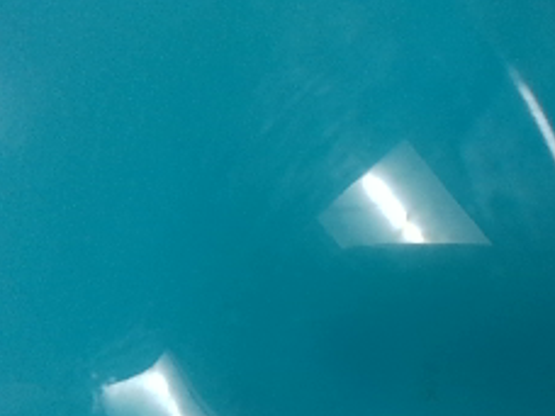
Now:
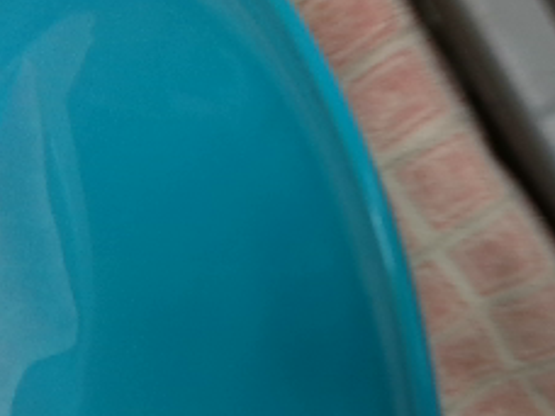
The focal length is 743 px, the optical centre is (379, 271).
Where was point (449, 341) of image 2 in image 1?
out of view
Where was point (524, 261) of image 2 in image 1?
out of view
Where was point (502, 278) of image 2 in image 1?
out of view
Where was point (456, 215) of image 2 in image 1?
out of view
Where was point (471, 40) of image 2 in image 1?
out of view
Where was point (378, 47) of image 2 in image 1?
out of view
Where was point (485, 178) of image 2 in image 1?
out of view
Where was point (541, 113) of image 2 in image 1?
out of view
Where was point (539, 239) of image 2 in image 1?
out of view
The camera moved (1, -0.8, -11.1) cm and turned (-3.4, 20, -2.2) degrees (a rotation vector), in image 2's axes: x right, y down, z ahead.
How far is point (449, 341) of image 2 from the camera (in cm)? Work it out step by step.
Match in image 1: out of view, so can't triangulate
Depth by eye ≈ 19.1 cm
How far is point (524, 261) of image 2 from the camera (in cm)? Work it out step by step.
Match in image 1: out of view, so can't triangulate
Depth by eye ≈ 18.1 cm
